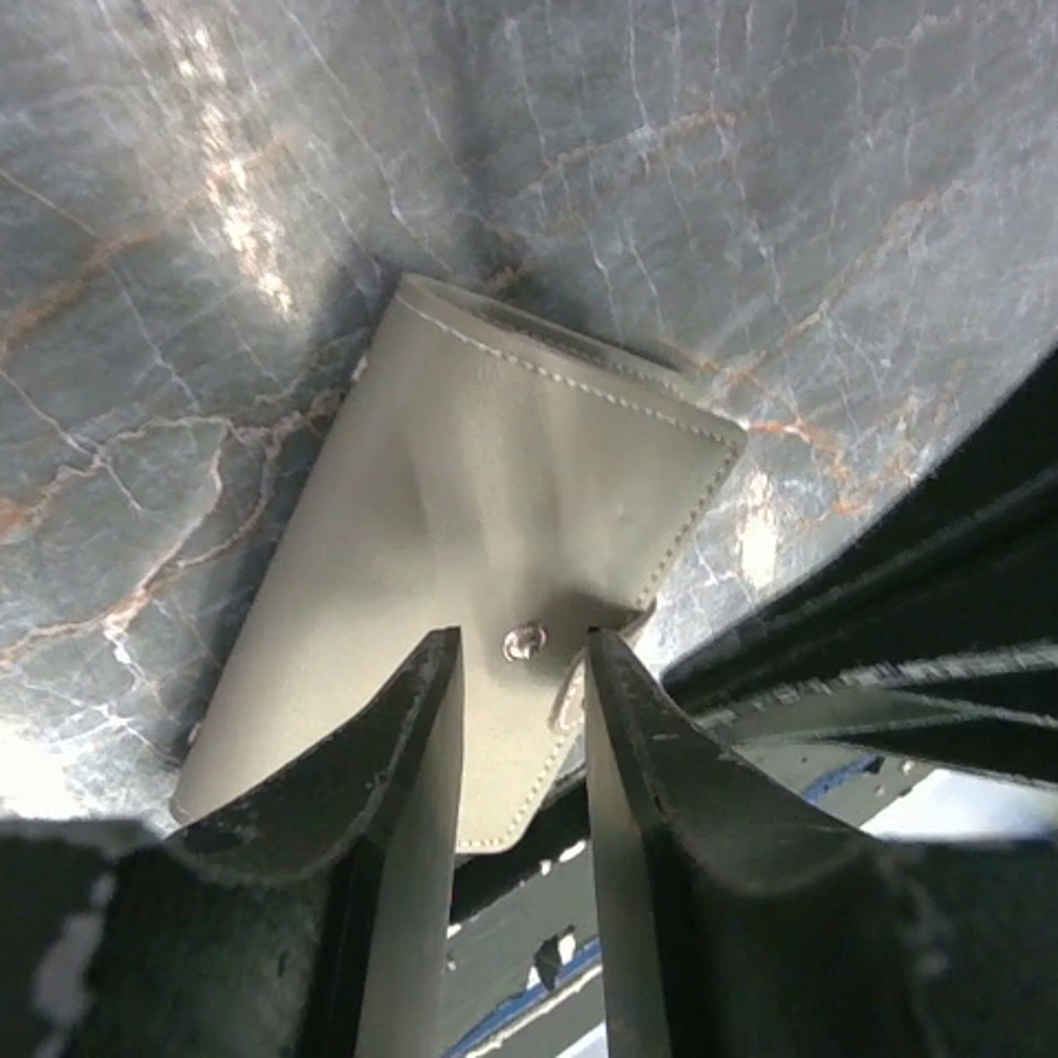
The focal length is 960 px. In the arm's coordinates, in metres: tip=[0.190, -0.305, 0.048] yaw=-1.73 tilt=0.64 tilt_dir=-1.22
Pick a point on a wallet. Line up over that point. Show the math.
Wallet: at (523, 463)
Where the gripper would land: (458, 585)
Offset right in the picture ≈ 0.012 m
Offset up in the picture ≈ 0.021 m
Picture right, in the arm's axes = (cos(yaw), sin(yaw)) = (cos(-1.73), sin(-1.73)) = (-0.159, -0.987)
Picture up, in the arm's axes = (-sin(yaw), cos(yaw)) = (0.987, -0.159)
Move = offset right × picture right + offset up × picture up = 0.012 × (-0.159, -0.987) + 0.021 × (0.987, -0.159) = (0.019, -0.015) m
Goal = tip + move = (0.190, -0.305) + (0.019, -0.015) = (0.209, -0.320) m
Length of the move = √(0.019² + (-0.015)²) = 0.024 m
Lined up before the move (within 0.02 m)? 0.024 ≥ 0.02, so no
